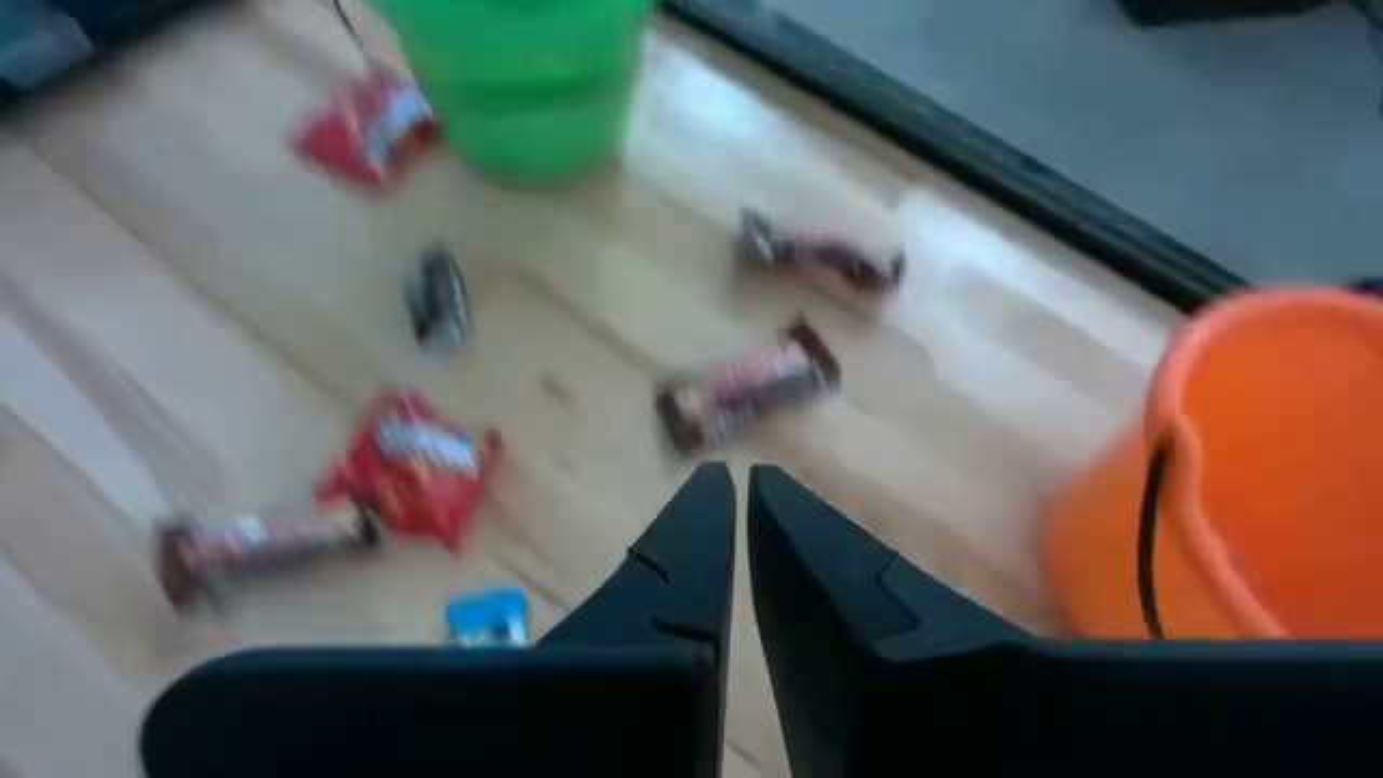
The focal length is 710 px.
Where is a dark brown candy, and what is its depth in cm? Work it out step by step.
Location: (714, 407)
Opposite edges: (666, 426), (826, 349)
Apparent span = sqrt((826 - 666)^2 + (426 - 349)^2) = 178 px
Physical span ≈ 9.3 cm
Distance = focal length * physical span / apparent span = 710 * 9.3 / 178 = 37.1 cm
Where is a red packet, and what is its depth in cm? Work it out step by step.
Location: (415, 463)
Opposite edges: (385, 521), (437, 414)
Apparent span = sqrt((437 - 385)^2 + (521 - 414)^2) = 119 px
Physical span ≈ 5.6 cm
Distance = focal length * physical span / apparent span = 710 * 5.6 / 119 = 33.4 cm
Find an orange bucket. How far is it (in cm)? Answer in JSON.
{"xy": [1232, 444], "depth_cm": 32.7}
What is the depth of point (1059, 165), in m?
1.69
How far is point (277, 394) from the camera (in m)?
0.36
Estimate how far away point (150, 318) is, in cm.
36.9
